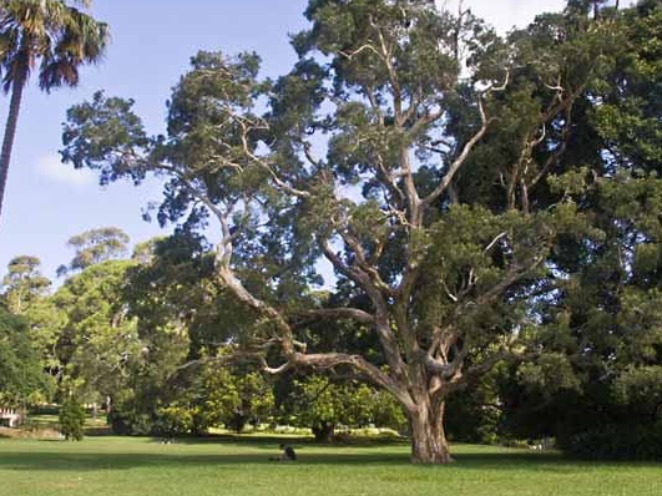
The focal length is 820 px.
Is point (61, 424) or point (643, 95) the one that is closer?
point (643, 95)

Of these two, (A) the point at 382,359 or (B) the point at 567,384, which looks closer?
(B) the point at 567,384

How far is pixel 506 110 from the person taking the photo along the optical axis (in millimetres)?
27045

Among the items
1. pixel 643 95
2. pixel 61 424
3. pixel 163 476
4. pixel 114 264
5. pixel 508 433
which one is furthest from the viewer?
pixel 114 264

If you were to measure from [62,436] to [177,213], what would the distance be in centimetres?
3216

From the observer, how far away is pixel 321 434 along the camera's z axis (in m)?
55.9

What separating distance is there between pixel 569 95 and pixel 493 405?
12246 millimetres

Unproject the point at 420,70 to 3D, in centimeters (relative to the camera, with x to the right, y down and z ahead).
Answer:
(306, -606, 2771)

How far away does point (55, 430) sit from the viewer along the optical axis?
57.3m

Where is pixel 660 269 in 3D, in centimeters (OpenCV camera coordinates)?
(1029, 68, 2539)

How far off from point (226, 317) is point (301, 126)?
714 centimetres

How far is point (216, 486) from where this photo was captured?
1882 cm

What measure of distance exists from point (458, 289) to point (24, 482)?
16900mm

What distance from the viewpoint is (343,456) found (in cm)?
3365

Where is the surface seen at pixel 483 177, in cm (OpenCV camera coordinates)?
(553, -256, 2962)

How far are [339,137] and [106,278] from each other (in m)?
48.4

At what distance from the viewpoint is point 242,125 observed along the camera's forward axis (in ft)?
91.6

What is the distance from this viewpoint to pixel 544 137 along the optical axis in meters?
29.5

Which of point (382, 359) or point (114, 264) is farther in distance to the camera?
point (114, 264)

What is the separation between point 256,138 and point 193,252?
456cm

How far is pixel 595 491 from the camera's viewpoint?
16.4 meters

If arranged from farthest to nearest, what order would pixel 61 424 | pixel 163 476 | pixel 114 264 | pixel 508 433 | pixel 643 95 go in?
pixel 114 264, pixel 61 424, pixel 508 433, pixel 643 95, pixel 163 476

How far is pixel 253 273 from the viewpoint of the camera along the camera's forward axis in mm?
26928
